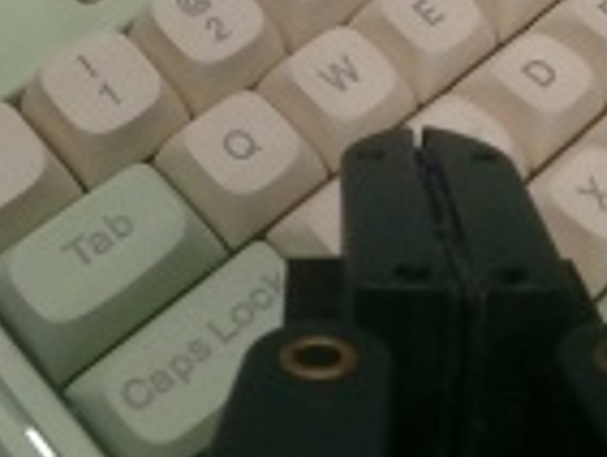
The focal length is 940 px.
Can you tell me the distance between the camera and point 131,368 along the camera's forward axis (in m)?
0.114

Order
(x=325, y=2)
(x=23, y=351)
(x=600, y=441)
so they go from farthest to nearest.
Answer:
(x=325, y=2)
(x=23, y=351)
(x=600, y=441)

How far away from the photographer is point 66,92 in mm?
127

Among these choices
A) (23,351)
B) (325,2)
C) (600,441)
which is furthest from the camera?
(325,2)

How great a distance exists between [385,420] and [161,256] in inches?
2.52

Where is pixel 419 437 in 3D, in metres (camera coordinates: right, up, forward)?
(0.009, -0.016, 0.074)

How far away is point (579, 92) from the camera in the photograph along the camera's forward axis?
5.44 inches

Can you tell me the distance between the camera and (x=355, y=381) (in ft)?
0.214

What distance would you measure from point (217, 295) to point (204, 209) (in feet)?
0.045

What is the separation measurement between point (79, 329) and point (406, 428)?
0.181 ft

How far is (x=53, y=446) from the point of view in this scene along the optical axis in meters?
0.115

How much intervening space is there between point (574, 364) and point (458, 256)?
14 millimetres

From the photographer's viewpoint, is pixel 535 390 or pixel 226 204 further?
pixel 226 204

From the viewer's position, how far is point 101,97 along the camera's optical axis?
128 mm

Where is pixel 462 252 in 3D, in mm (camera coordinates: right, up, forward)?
(13, -2, 75)

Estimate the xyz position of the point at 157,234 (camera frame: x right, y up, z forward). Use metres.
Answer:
(-0.019, -0.001, 0.121)

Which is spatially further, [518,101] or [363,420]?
[518,101]

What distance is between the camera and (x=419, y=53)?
0.457 feet

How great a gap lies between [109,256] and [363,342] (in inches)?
2.34

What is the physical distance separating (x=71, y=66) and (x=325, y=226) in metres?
0.041

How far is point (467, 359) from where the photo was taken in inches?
2.83

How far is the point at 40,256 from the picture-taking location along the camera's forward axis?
0.118 m
